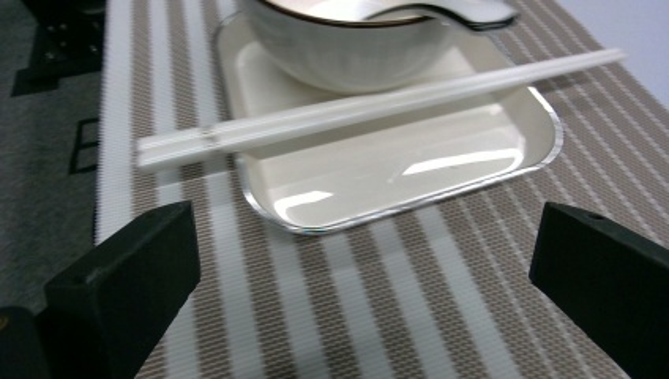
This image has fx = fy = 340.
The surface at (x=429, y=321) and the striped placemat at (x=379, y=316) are 2.0 centimetres apart.
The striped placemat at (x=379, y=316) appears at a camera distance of 13.7 centimetres.
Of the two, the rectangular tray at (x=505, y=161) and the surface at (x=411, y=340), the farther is the rectangular tray at (x=505, y=161).
